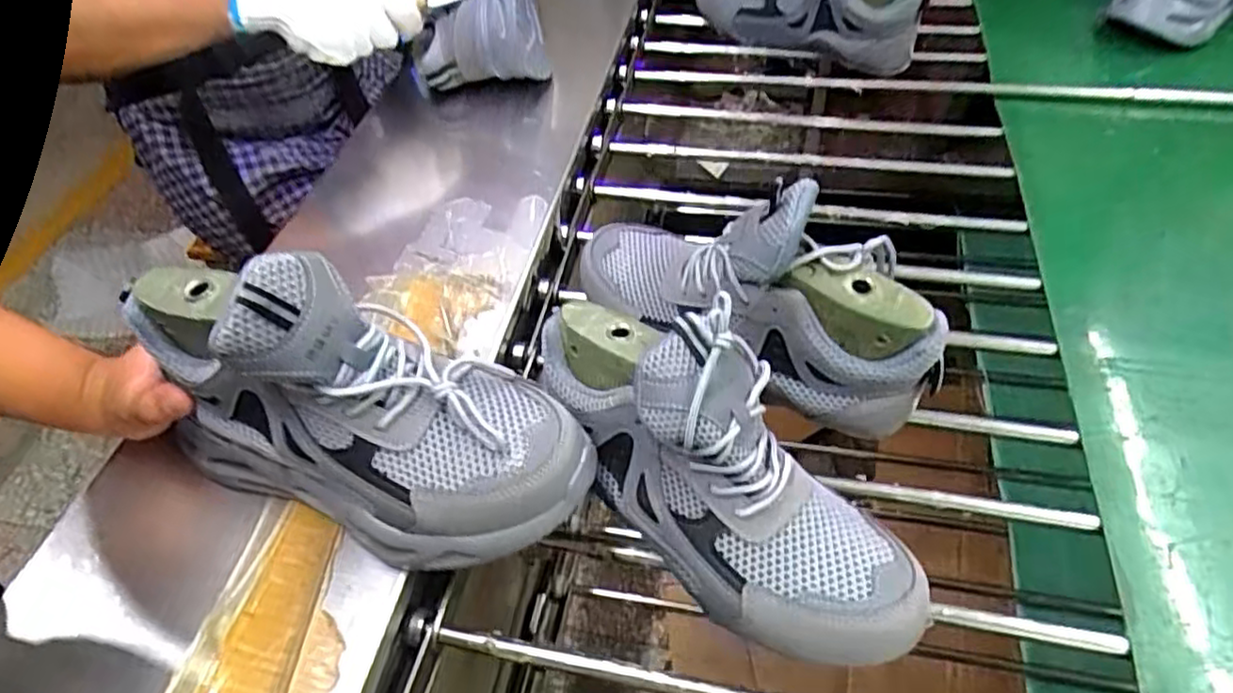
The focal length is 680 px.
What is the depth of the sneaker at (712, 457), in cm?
37.4
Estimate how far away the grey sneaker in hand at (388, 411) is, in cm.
36.4
